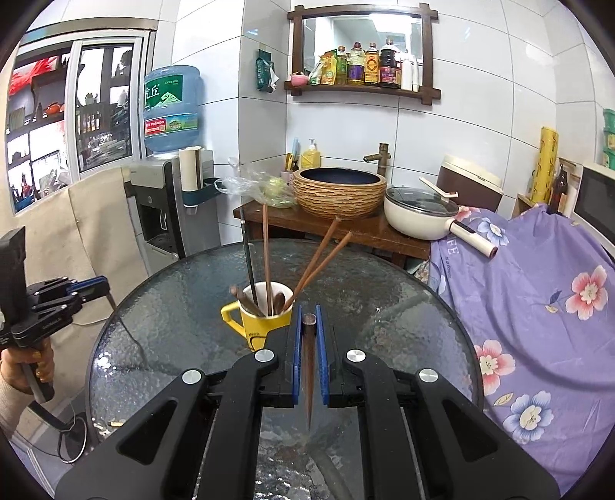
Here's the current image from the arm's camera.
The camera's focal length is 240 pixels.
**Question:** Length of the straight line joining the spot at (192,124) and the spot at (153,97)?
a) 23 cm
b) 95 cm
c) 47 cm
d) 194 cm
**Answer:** a) 23 cm

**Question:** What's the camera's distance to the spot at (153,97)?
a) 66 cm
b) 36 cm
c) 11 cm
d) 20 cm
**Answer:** a) 66 cm

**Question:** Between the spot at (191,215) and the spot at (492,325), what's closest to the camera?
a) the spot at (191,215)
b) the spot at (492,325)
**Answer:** b) the spot at (492,325)

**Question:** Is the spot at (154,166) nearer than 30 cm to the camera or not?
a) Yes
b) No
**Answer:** b) No

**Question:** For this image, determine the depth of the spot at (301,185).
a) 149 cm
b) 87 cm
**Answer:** b) 87 cm

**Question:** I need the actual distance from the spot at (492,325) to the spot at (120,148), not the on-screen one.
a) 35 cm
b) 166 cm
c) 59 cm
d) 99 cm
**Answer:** b) 166 cm

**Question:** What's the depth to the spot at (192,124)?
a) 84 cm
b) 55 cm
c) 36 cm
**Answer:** a) 84 cm

